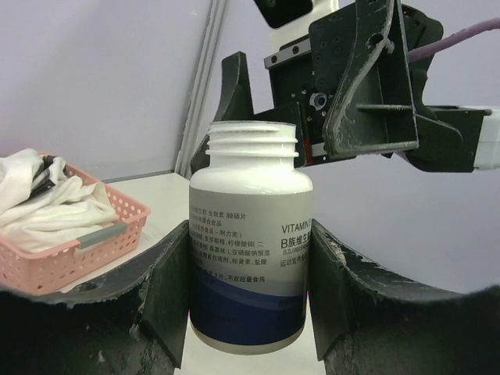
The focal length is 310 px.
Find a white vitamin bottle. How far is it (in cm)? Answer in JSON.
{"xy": [251, 202], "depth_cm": 10.1}
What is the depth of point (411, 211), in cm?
66.7
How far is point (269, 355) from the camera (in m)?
0.424
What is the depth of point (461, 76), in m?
0.565
